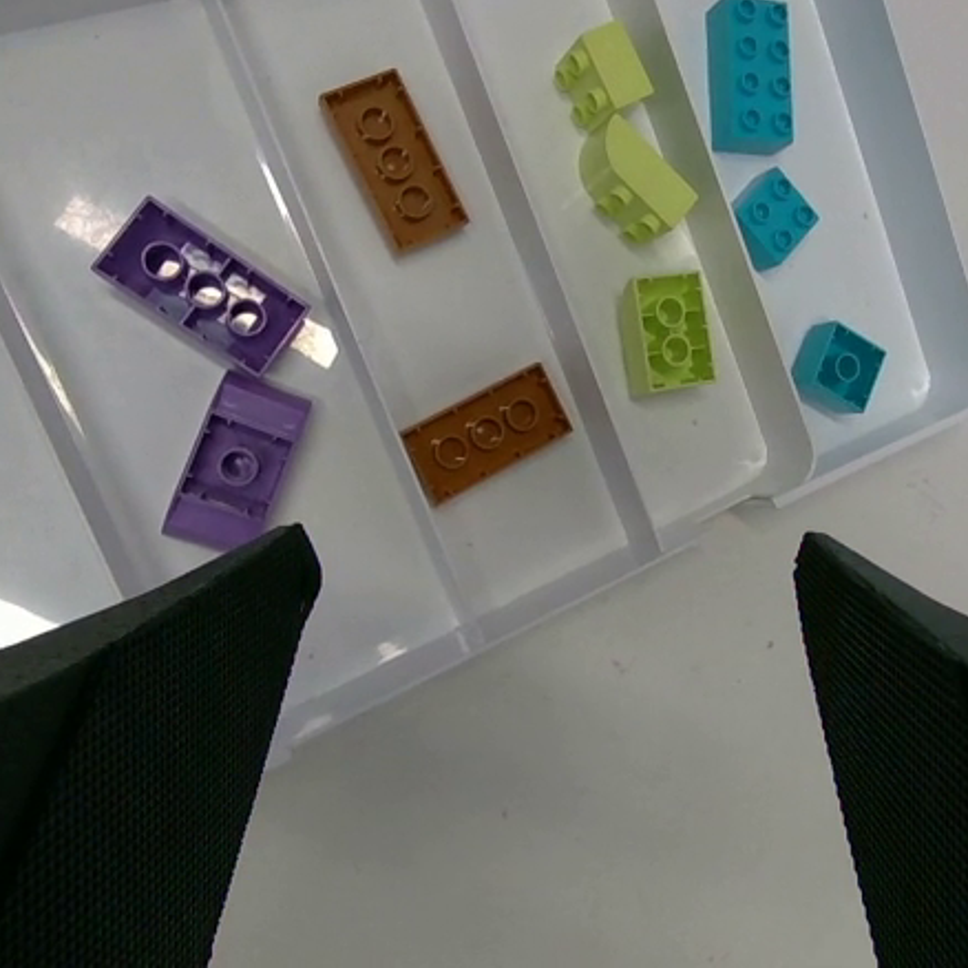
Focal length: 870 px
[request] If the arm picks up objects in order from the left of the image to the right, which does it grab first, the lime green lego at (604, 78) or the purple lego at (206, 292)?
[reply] the purple lego
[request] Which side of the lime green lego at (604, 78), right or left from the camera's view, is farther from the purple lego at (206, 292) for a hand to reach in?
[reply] right
